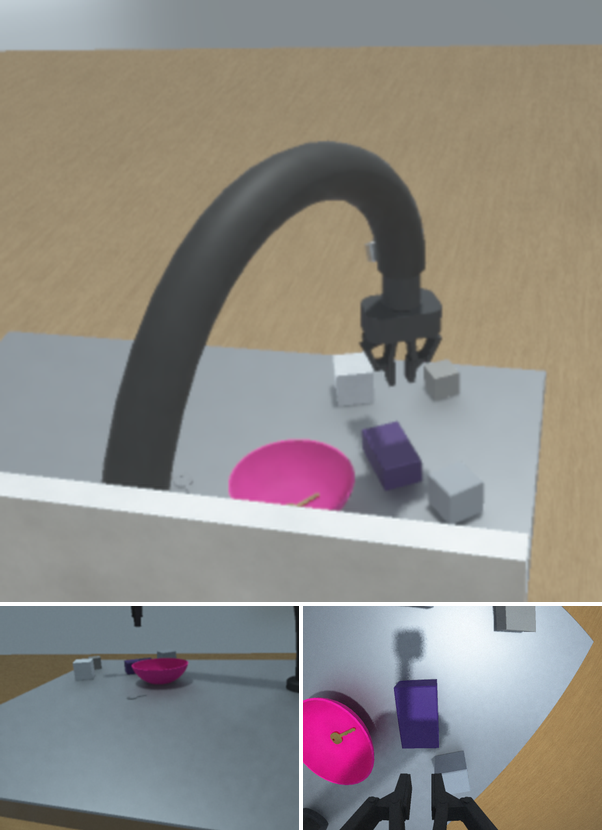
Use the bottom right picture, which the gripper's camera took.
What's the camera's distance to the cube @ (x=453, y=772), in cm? 24.1 centimetres
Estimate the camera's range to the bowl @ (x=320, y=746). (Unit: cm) 25.1 centimetres
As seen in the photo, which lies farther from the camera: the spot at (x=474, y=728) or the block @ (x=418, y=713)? the spot at (x=474, y=728)
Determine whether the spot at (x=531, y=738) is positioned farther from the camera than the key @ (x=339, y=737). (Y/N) Y
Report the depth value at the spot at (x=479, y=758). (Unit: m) 0.289 metres
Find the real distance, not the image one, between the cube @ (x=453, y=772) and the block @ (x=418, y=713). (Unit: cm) 9.3 centimetres
